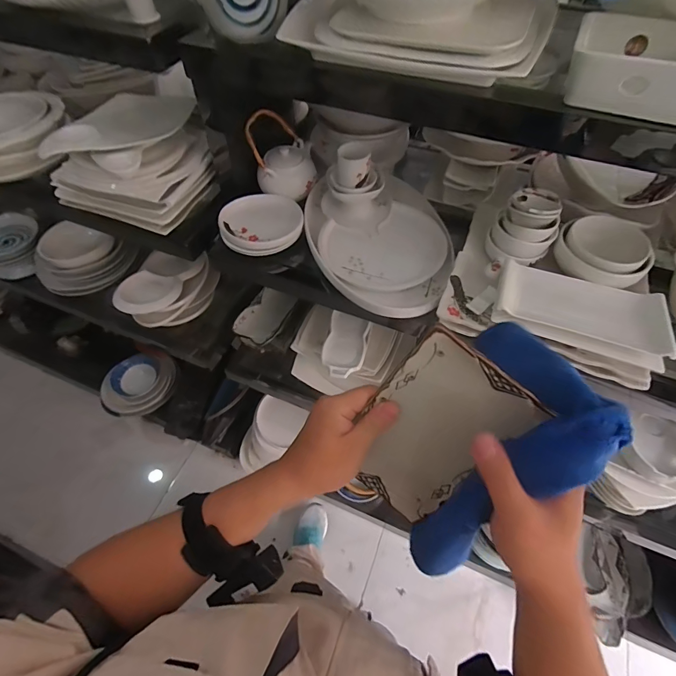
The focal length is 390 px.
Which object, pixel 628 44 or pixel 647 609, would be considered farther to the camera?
pixel 647 609

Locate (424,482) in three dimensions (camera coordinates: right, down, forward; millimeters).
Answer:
(87, 145, 386)

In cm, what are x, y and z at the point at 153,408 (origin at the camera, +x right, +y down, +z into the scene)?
(-72.1, 27.4, 150.4)

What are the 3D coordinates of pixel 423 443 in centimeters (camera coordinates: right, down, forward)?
(8.3, 10.2, 37.4)

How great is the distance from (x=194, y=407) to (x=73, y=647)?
125.6cm

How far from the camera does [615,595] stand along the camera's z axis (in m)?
1.112

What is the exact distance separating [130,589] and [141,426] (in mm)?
1551

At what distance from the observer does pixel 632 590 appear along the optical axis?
1.141 m

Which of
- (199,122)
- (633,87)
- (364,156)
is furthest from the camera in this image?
(199,122)

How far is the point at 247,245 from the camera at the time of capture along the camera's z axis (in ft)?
2.680

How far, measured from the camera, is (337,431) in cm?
34.6

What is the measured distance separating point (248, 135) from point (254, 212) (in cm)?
15.3

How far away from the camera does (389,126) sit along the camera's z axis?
0.980 meters

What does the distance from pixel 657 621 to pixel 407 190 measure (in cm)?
138.5

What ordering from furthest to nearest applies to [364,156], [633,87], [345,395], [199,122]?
[199,122] → [364,156] → [633,87] → [345,395]

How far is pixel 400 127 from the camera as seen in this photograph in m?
0.981

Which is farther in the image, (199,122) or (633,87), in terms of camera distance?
(199,122)

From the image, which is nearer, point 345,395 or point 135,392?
point 345,395

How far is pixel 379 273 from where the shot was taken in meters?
0.755

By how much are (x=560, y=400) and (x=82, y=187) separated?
1036mm

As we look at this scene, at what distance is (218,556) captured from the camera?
13.83 inches

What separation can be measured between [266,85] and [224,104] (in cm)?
18.7

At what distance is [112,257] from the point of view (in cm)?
125.5
